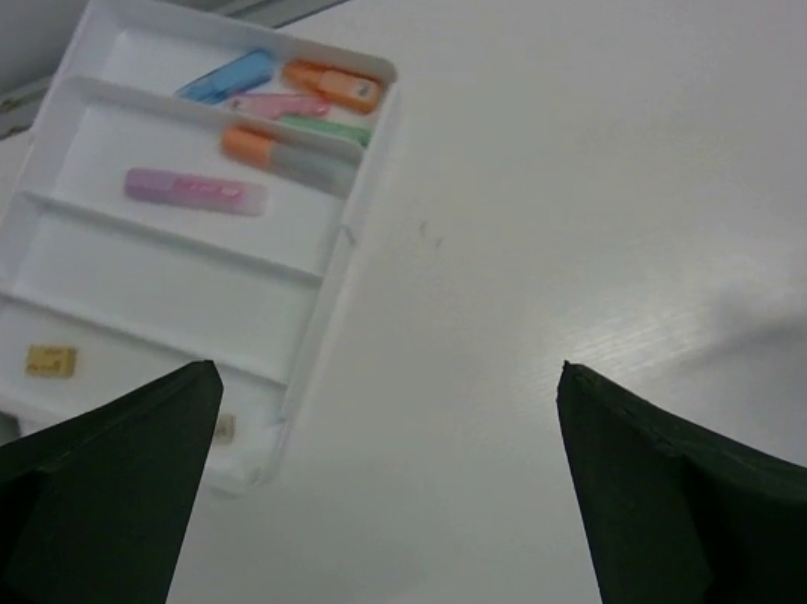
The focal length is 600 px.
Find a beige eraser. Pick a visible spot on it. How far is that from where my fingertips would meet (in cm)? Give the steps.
Where the fingertips would meet: pixel (383, 377), depth ≈ 14.9 cm
Beige eraser: pixel (52, 362), depth ≈ 45.7 cm
Ahead = object depth - fingertip depth = 45.7 - 14.9 = 30.8 cm
Right of the fingertips ≈ -27.1 cm
Down from the fingertips ≈ 2.7 cm
Total distance = sqrt(ahead^2 + right^2 + down^2) = sqrt(30.8^2 + (-27.1)^2 + 2.7^2) = 41.1 cm
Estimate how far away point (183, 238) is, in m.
0.457
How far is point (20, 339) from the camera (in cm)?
46.6
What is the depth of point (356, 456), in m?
0.432
